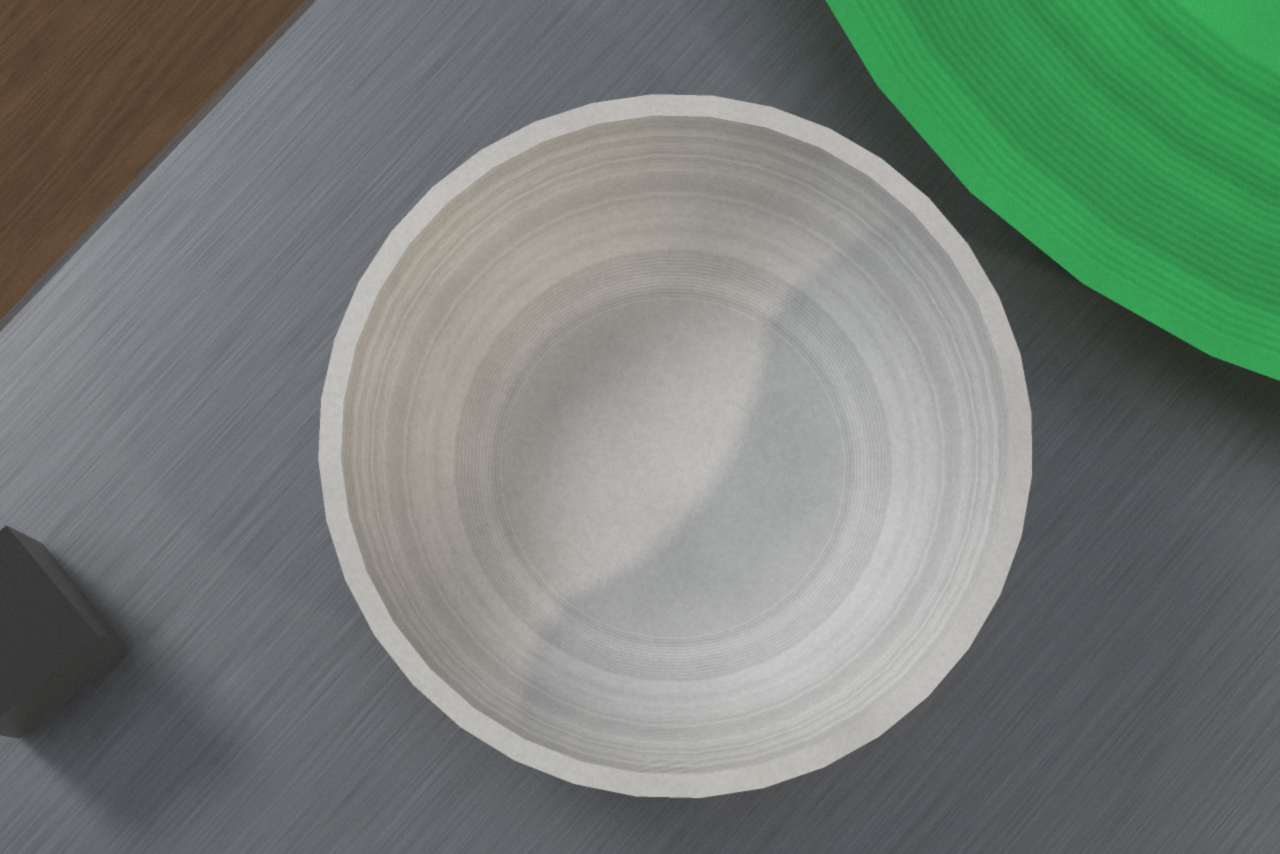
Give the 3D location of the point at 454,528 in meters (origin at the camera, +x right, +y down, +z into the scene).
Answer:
(-0.026, 0.014, 0.329)

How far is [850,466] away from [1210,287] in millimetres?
56

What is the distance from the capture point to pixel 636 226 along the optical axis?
13.20 inches

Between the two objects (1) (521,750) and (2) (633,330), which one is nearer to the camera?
(1) (521,750)

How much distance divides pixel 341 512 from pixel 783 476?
6.5 centimetres

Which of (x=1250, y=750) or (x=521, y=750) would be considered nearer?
(x=521, y=750)

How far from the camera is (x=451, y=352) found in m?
0.33

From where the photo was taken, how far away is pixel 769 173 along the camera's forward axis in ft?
1.07

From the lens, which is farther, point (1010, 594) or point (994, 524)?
point (1010, 594)

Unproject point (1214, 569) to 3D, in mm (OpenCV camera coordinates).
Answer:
(82, 20, 338)

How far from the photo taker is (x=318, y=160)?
348mm

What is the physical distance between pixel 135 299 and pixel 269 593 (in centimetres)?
4.8

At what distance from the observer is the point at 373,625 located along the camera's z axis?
30.7cm

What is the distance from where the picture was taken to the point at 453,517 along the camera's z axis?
1.083ft

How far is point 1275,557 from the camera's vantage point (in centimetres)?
33.8

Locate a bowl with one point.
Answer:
(675, 446)

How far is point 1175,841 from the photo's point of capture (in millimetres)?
331
